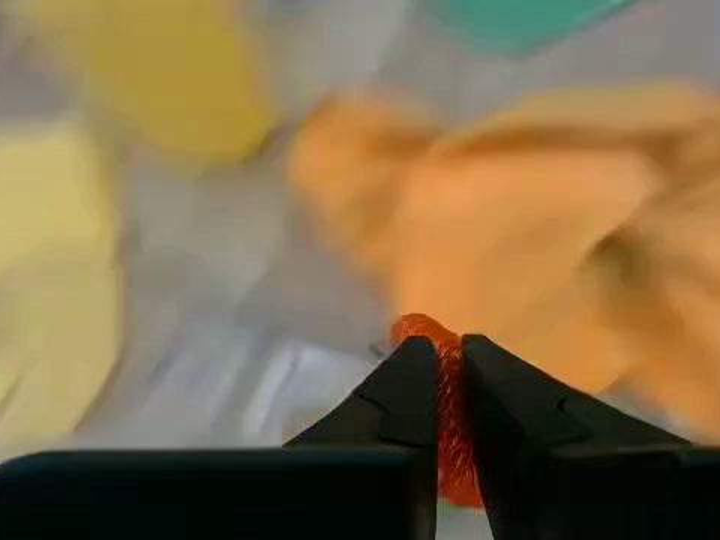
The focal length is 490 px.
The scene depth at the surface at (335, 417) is 7 cm.
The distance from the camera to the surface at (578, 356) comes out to 19 cm.
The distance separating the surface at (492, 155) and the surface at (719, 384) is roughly 13 cm.
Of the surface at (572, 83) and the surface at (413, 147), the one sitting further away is the surface at (572, 83).
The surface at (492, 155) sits 20 cm from the camera.
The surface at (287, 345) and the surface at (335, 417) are 16 cm apart.
